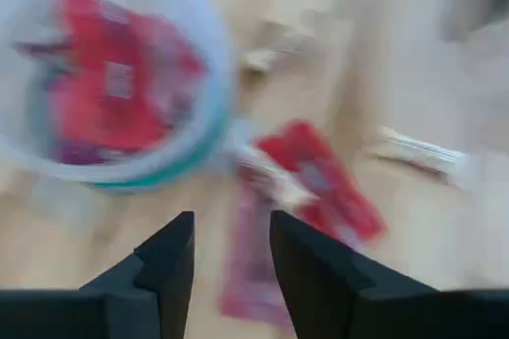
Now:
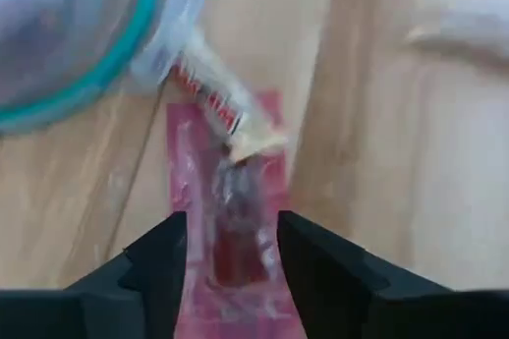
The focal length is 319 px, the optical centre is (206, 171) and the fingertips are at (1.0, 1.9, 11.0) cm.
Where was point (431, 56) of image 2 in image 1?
[388, 168]
